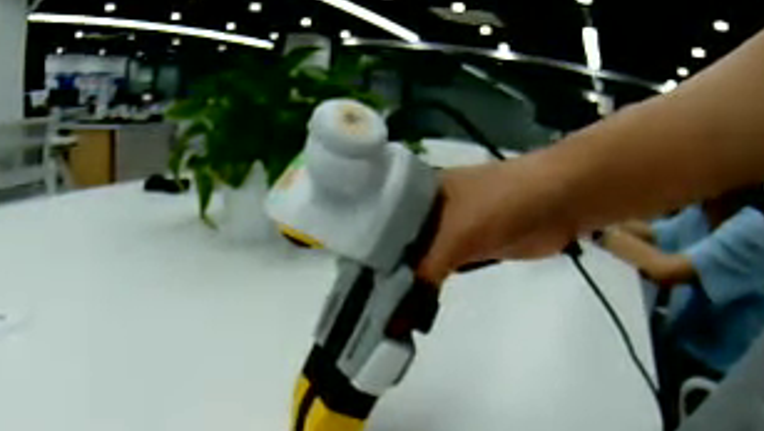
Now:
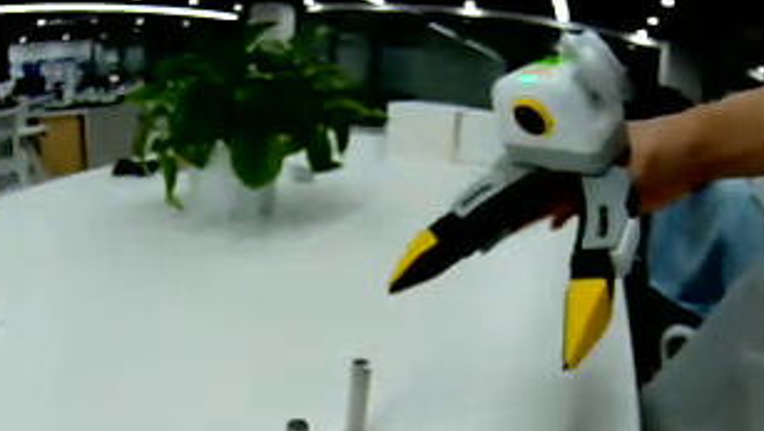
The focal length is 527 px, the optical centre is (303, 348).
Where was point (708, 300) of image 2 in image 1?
[729, 355]
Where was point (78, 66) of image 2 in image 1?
[112, 81]
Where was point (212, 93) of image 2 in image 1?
[254, 113]
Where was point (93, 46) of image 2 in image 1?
[128, 63]
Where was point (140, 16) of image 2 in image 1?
[177, 36]
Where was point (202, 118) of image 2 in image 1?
[242, 137]
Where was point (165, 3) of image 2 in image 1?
[203, 26]
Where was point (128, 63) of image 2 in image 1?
[162, 83]
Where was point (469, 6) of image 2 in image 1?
[502, 48]
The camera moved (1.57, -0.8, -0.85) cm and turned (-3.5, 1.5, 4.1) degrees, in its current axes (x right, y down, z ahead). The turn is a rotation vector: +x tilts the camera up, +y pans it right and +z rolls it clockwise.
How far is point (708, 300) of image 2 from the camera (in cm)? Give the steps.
In image 1: (729, 355)
Lens distortion: too large to triangulate
Depth by eye ~ 97.4 cm
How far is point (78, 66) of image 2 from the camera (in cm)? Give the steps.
In image 1: (112, 81)
Lens distortion: too large to triangulate
Depth by eye ~ 536.1 cm
